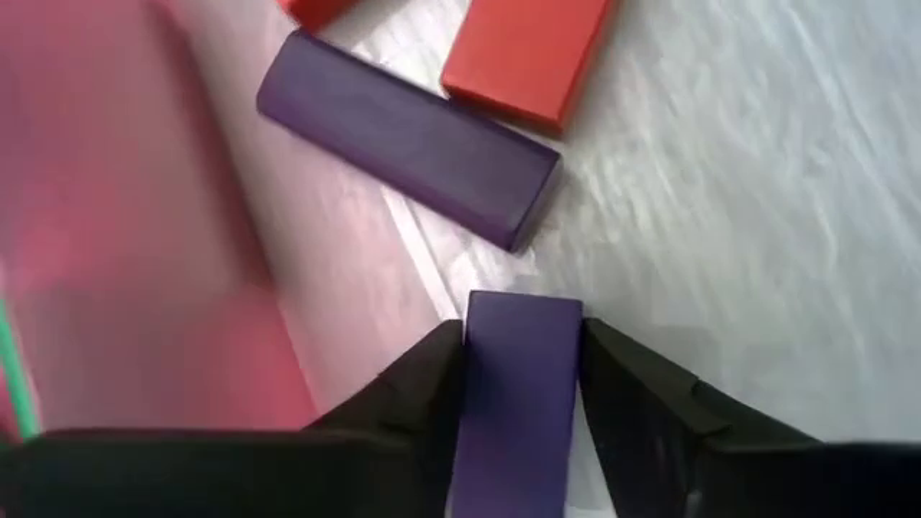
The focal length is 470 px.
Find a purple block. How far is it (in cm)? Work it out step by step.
Position in the image: (520, 389)
Endpoints: (464, 403), (573, 413)
Apparent size = √((573 - 464)² + (413 - 403)²) = 109 px
Real size ≈ 2.1 cm
Distance = focal length · real size / apparent size = 470 · 2.1 / 109 = 9.1 cm
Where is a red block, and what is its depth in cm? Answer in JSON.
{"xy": [525, 58], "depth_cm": 9.4}
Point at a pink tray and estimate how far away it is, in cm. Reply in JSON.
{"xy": [144, 288], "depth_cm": 8.8}
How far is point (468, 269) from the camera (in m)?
0.106
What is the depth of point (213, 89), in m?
0.118
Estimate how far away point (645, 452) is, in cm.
7.1
